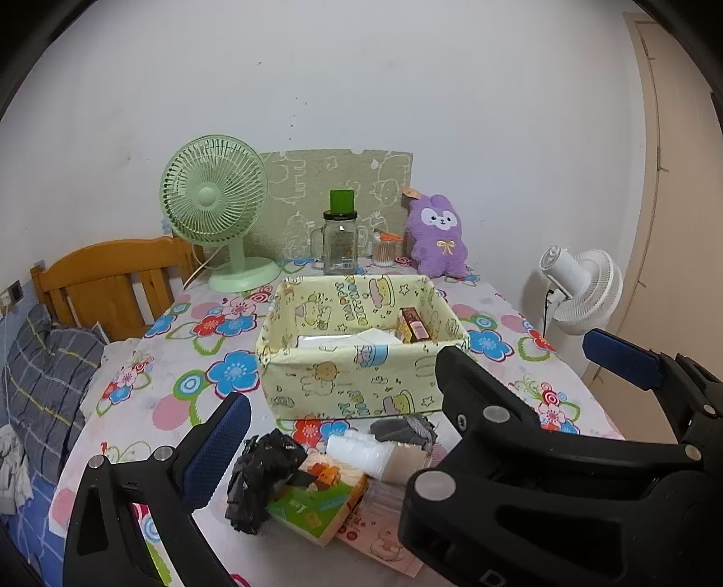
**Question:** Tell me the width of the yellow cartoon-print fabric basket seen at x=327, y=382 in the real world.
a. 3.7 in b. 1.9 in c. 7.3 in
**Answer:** c. 7.3 in

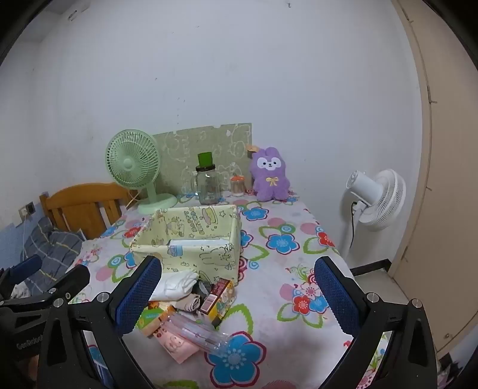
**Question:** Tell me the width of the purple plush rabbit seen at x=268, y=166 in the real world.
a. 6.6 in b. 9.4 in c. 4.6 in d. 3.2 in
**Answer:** c. 4.6 in

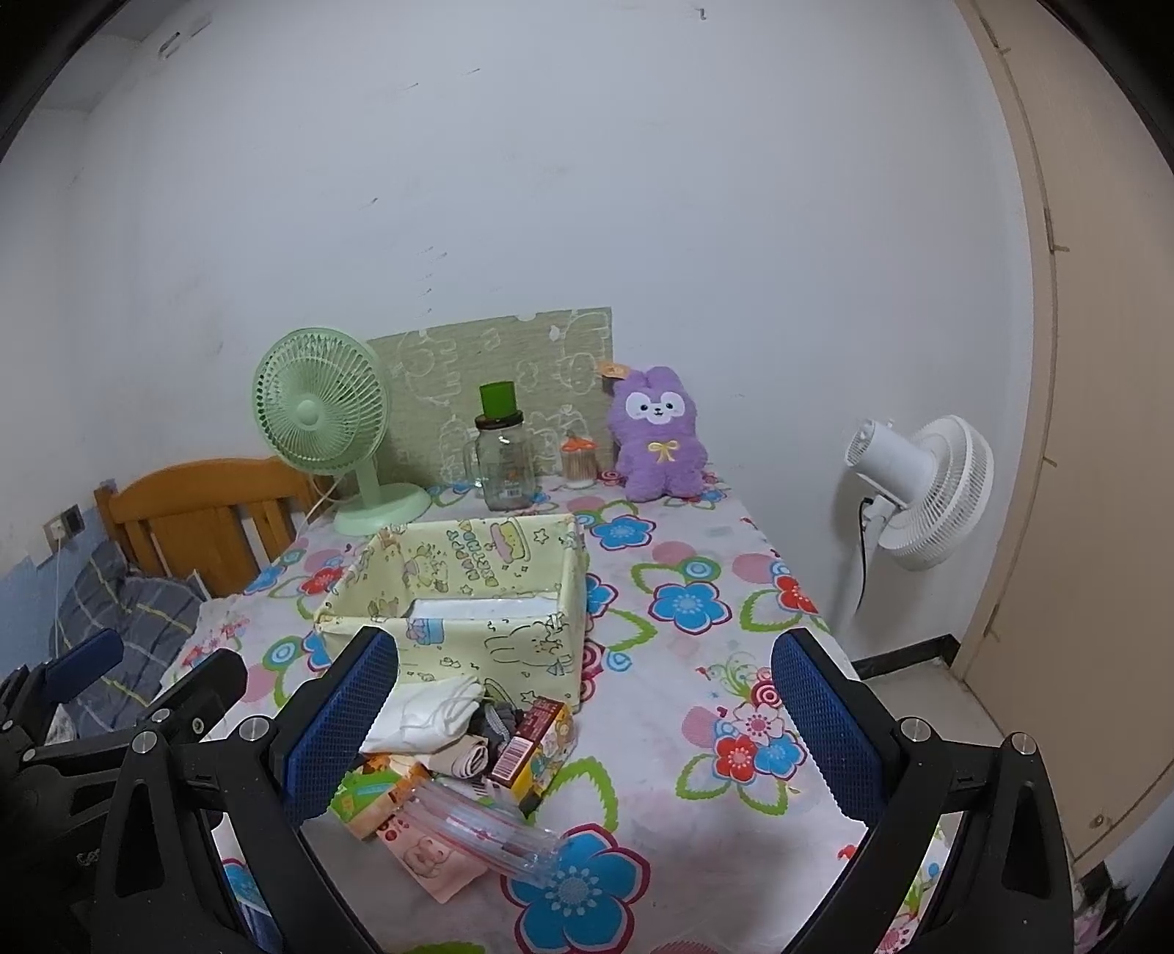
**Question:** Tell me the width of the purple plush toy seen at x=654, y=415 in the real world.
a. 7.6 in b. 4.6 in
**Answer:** b. 4.6 in

